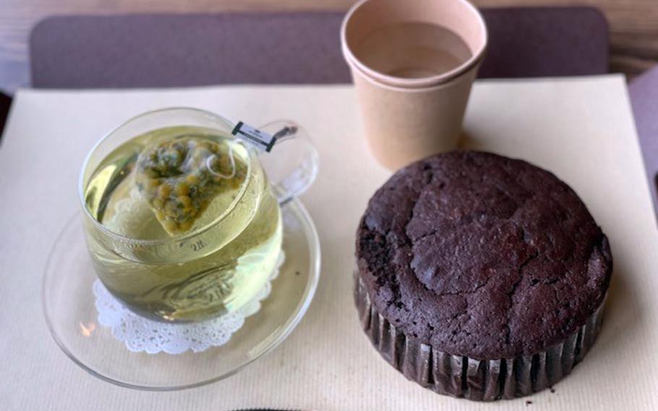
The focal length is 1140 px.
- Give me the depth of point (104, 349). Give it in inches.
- 22.2 in
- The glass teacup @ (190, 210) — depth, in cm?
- 52.8 cm
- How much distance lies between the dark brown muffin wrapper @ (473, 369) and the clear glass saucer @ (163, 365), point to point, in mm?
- 151 mm
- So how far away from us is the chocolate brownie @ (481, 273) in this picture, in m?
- 0.530 m
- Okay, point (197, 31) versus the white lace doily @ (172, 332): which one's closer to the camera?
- the white lace doily @ (172, 332)
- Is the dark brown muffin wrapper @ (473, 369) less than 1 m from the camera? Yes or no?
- yes
